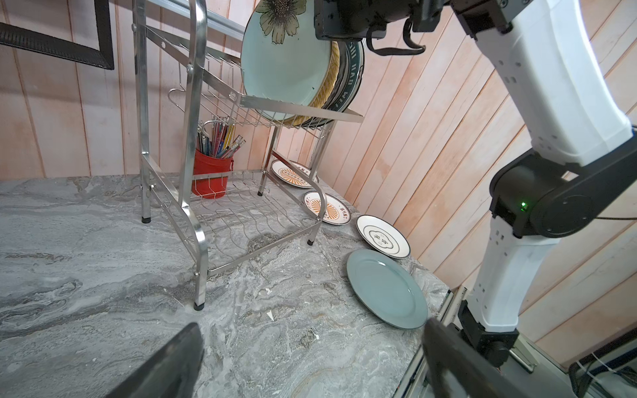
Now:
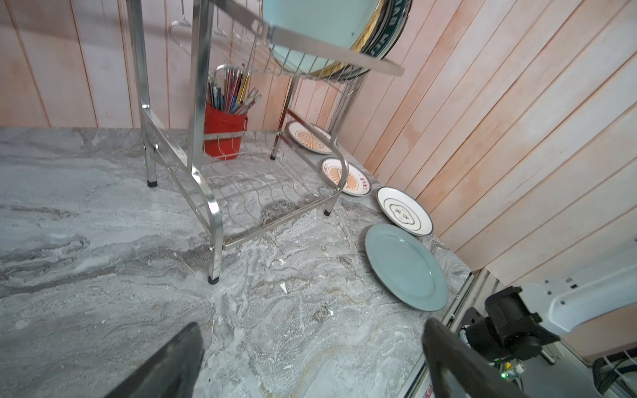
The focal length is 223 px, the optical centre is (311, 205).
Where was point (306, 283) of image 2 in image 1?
[292, 310]
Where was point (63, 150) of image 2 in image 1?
[58, 198]
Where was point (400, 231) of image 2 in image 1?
[380, 255]
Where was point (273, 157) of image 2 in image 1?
[260, 193]
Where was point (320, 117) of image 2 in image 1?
[301, 156]
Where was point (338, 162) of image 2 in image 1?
[317, 195]
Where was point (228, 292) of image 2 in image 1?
[217, 323]
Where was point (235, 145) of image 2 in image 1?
[223, 183]
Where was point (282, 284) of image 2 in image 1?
[268, 312]
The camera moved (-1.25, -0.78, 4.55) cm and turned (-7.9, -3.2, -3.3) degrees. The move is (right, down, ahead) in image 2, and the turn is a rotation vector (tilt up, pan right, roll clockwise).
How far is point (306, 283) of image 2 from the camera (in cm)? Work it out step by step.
Match in image 1: (292, 310)
Lens distortion: small, but non-square pixels can throw off triangulation
Depth by eye: about 41.6 cm
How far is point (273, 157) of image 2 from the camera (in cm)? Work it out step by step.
Match in image 1: (260, 193)
Lens distortion: small
Without the rotation = (260, 193) rotated by (7.9, 3.2, 3.3) degrees = (274, 159)
Shift in y = 159 - 157 = 2 px, too small to triangulate
Depth by eye: about 65.8 cm
